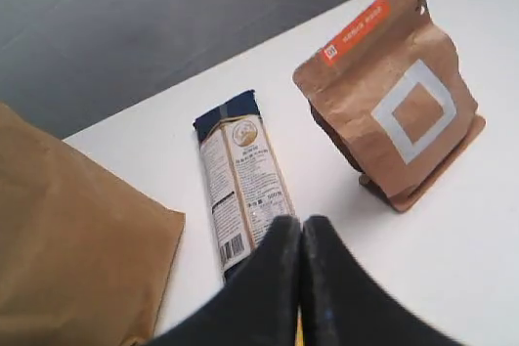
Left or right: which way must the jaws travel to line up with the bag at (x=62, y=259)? The bag at (x=62, y=259)? left.
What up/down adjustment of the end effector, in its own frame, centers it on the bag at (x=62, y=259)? It's 14.6 cm down in the gripper's frame.
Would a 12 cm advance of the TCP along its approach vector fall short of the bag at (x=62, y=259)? Yes
